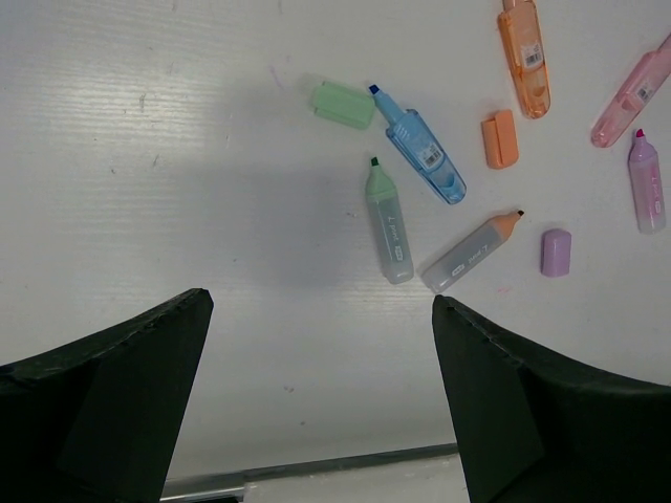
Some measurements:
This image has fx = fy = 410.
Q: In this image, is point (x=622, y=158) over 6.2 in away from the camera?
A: Yep
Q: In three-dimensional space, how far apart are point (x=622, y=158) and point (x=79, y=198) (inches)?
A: 17.4 in
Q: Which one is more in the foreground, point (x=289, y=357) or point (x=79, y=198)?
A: Point (x=79, y=198)
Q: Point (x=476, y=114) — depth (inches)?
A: 12.6 in
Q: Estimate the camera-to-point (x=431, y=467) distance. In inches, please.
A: 16.6 in
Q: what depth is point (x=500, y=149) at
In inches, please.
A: 12.5 in
